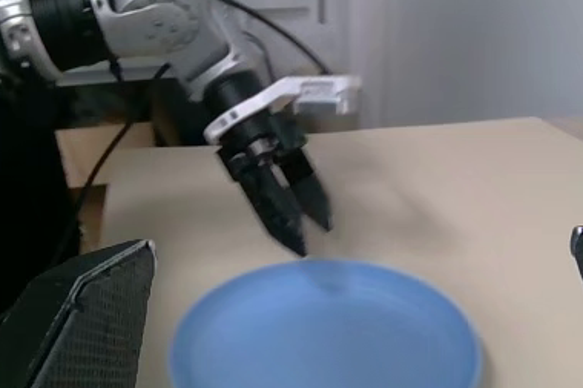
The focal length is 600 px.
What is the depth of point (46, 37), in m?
0.394
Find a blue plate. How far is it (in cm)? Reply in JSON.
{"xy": [315, 364], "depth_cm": 37.0}
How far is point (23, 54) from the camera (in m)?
0.395
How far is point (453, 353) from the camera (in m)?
0.364
